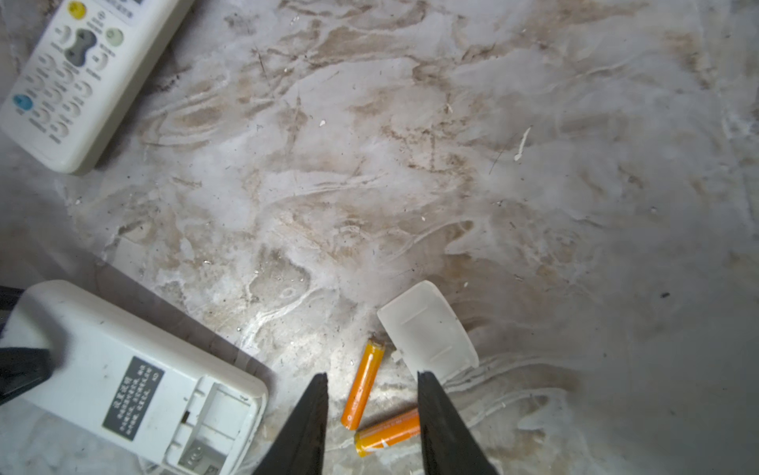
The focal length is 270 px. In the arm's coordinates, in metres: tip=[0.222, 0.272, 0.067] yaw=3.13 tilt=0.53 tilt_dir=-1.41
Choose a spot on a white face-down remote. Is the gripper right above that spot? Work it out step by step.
White face-down remote: pixel (123, 361)
Where the gripper would land: (379, 342)
Error right in the picture ~ -0.131 m
Error up in the picture ~ -0.009 m
Picture right, in the arm's axes = (cos(yaw), sin(yaw)) = (cos(3.13), sin(3.13)) = (-1.000, 0.012)
Picture up, in the arm's axes = (-sin(yaw), cos(yaw)) = (-0.012, -1.000)
Move = error right * picture right + error up * picture up = -0.131 * (-1.000, 0.012) + (-0.009) * (-0.012, -1.000) = (0.131, 0.007) m
Target = tip + move = (0.222, 0.272) + (0.131, 0.007) = (0.353, 0.279) m
Distance to move = sqrt(0.131**2 + 0.007**2) = 0.131 m
Lined up (within 0.02 m)? 0.131 >= 0.02, so no
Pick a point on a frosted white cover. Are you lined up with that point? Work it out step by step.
Frosted white cover: pixel (427, 329)
Where the gripper would land: (379, 342)
Error right in the picture ~ 0.026 m
Error up in the picture ~ 0.006 m
Picture right, in the arm's axes = (cos(yaw), sin(yaw)) = (cos(3.13), sin(3.13)) = (-1.000, 0.012)
Picture up, in the arm's axes = (-sin(yaw), cos(yaw)) = (-0.012, -1.000)
Move = error right * picture right + error up * picture up = 0.026 * (-1.000, 0.012) + 0.006 * (-0.012, -1.000) = (-0.026, -0.006) m
Target = tip + move = (0.222, 0.272) + (-0.026, -0.006) = (0.196, 0.266) m
Distance to move = sqrt((-0.026)**2 + (-0.006)**2) = 0.027 m
Lined up (within 0.02 m)? 0.027 >= 0.02, so no
